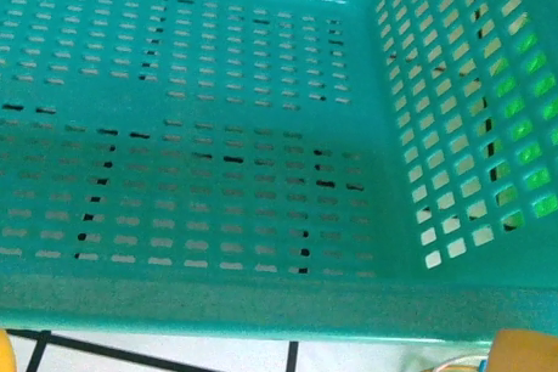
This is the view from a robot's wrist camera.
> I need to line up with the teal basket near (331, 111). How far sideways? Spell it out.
five centimetres to the right
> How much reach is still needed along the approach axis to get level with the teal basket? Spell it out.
eighteen centimetres
